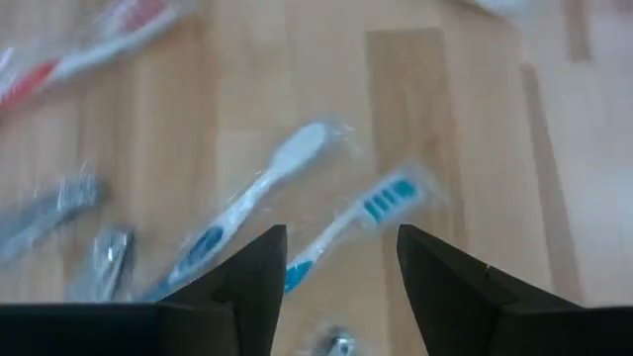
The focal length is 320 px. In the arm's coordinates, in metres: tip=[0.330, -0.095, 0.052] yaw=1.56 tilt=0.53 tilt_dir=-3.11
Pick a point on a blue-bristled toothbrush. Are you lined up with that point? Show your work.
Blue-bristled toothbrush: pixel (371, 208)
Going straight down, the gripper lands at: (341, 238)
Gap right in the picture ≈ 0.017 m
Gap up in the picture ≈ 0.016 m
Picture right, in the arm's axes = (cos(yaw), sin(yaw)) = (cos(1.56), sin(1.56)) = (0.011, 1.000)
Picture up, in the arm's axes = (-sin(yaw), cos(yaw)) = (-1.000, 0.011)
Move = gap right * picture right + gap up * picture up = 0.017 * (0.011, 1.000) + 0.016 * (-1.000, 0.011) = (-0.016, 0.017) m
New position = tip + move = (0.330, -0.095) + (-0.016, 0.017) = (0.314, -0.078) m
Length of the move = sqrt((-0.016)^2 + 0.017^2) = 0.023 m
Lined up (within 0.02 m)? 0.023 >= 0.02, so no
